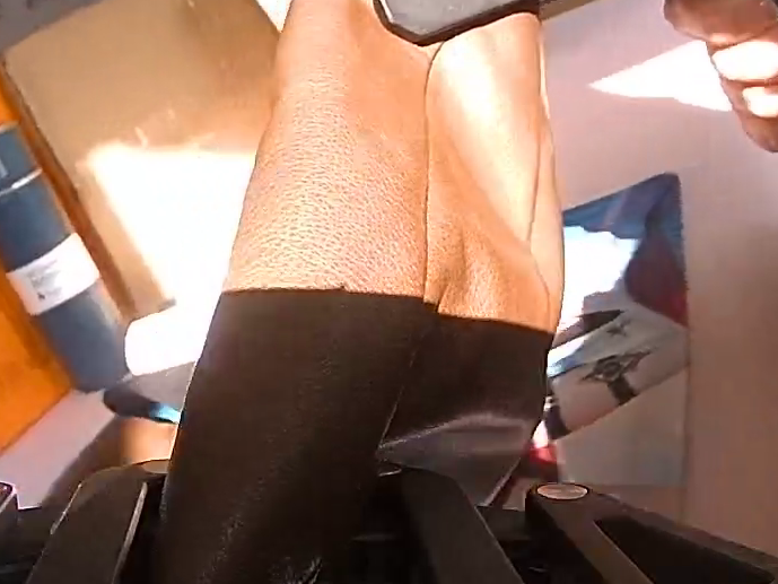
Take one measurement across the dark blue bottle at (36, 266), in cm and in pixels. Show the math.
Real size ~ 6.4 cm
Endpoints: (10, 281), (82, 241)
Size in pixels = sqrt((82 - 10)**2 + (281 - 241)**2) = 82 px
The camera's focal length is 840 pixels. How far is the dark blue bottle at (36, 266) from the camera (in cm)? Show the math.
Distance = focal length * real size / size in pixels = 840 * 6.4 / 82 = 65.6 cm
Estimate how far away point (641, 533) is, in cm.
8.0
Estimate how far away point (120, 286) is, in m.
0.72
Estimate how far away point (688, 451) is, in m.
0.26
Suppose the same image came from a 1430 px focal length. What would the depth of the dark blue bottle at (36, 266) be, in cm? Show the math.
Distance = focal length * real size / size in pixels = 1430 * 6.4 / 82 = 111.6 cm
